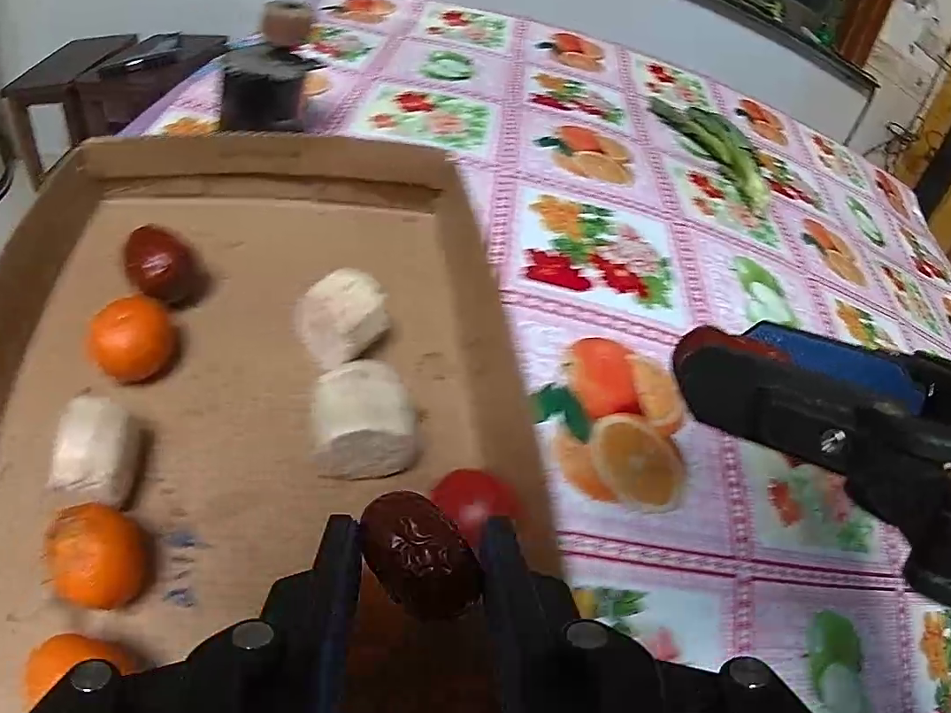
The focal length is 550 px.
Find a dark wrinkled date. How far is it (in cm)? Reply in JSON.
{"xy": [417, 555], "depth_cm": 11.2}
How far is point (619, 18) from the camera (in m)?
1.032
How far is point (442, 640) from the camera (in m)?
0.160
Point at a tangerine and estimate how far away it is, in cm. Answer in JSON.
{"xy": [133, 333], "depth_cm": 17.8}
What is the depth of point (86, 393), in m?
0.186
